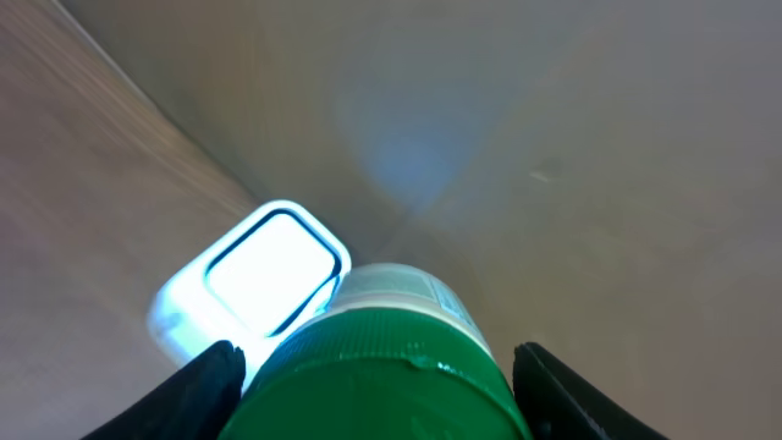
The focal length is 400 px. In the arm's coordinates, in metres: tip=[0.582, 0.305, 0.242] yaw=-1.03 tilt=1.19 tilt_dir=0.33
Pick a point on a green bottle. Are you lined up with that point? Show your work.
Green bottle: at (380, 355)
Where the gripper would land if lowered vertically: below the picture
Error right in the picture ≈ -0.013 m
Error up in the picture ≈ -0.008 m, ignoring height (the point only appears above the landing spot because of the viewpoint)
Picture right, in the arm's axes = (cos(yaw), sin(yaw)) = (cos(-1.03), sin(-1.03)) = (0.515, -0.857)
Picture up, in the arm's axes = (-sin(yaw), cos(yaw)) = (0.857, 0.515)
Move = error right × picture right + error up × picture up = -0.013 × (0.515, -0.857) + (-0.008) × (0.857, 0.515) = (-0.014, 0.007) m
New position = tip + move = (0.582, 0.305) + (-0.014, 0.007) = (0.568, 0.312) m
Distance to move = √((-0.014)² + 0.007²) = 0.016 m
Lined up (within 0.02 m)? 0.016 < 0.02, so yes
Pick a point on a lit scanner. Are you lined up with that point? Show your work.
Lit scanner: at (251, 287)
Where the gripper would land if lowered vertically: below the picture
Error right in the picture ≈ -0.019 m
Error up in the picture ≈ 0.102 m
Picture right, in the arm's axes = (cos(yaw), sin(yaw)) = (cos(-1.03), sin(-1.03)) = (0.515, -0.857)
Picture up, in the arm's axes = (-sin(yaw), cos(yaw)) = (0.857, 0.515)
Move = error right × picture right + error up × picture up = -0.019 × (0.515, -0.857) + 0.102 × (0.857, 0.515) = (0.078, 0.069) m
New position = tip + move = (0.582, 0.305) + (0.078, 0.069) = (0.660, 0.374) m
Distance to move = √(0.078² + 0.069²) = 0.104 m
Lined up (within 0.02 m)? 0.104 ≥ 0.02, so no
